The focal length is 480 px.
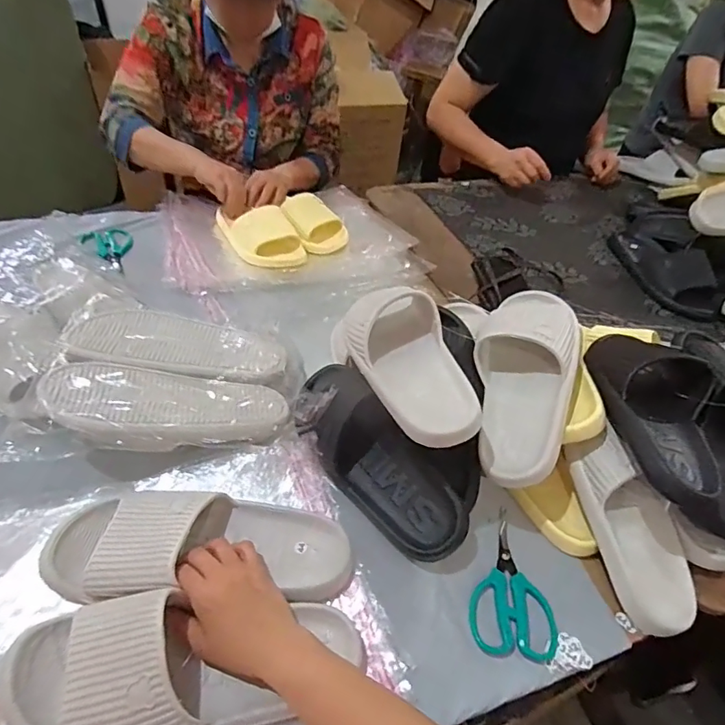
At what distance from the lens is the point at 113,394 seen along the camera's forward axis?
1.727 ft

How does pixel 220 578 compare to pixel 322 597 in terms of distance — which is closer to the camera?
pixel 220 578

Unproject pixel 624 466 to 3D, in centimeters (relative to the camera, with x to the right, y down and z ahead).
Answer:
(28.3, 11.5, 50.5)

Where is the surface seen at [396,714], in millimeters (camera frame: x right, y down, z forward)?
(26, 269, 336)

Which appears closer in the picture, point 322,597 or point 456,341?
point 322,597

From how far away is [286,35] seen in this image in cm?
113.5

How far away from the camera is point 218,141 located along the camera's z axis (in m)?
1.18

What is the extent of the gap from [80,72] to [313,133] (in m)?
1.55

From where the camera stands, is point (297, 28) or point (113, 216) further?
point (297, 28)

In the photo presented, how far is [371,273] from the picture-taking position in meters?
0.89

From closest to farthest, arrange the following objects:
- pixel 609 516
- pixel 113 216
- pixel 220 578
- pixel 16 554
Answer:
1. pixel 220 578
2. pixel 16 554
3. pixel 609 516
4. pixel 113 216

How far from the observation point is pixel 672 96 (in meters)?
1.68

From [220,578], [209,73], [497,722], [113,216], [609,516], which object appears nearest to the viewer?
[220,578]

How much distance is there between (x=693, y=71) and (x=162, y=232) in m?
1.62

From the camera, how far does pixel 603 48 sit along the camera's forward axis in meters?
1.27

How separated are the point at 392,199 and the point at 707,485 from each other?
0.86 m

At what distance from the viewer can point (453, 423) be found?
45.5 cm

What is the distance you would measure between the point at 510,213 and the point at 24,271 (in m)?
0.95

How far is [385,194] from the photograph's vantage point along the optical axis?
1132 millimetres

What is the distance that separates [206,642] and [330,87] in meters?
1.24

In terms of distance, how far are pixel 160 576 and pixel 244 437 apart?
0.18 metres

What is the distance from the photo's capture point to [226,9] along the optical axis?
987mm

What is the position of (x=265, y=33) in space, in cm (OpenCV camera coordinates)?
(-20.6, -68.9, 109.8)
